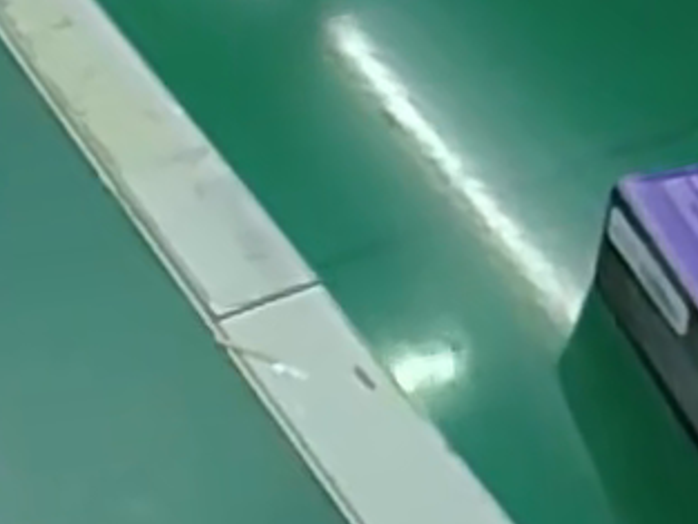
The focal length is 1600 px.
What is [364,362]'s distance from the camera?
0.499 metres

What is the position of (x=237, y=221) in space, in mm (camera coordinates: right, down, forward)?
(-38, -14, 541)

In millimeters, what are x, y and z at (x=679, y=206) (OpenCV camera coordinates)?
(101, -17, 512)

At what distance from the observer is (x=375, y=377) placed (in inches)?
19.56

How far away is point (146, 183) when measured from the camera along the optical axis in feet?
1.799

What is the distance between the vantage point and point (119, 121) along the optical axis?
570 millimetres

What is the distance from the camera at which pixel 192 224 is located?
1.769ft

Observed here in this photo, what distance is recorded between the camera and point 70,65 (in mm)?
588

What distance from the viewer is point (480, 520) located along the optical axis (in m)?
0.468

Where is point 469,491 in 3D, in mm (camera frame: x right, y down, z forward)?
(34, 67, 473)

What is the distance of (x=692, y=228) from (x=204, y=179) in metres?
0.163

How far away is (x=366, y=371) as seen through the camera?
49.9 cm

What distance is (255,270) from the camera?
52.4 centimetres
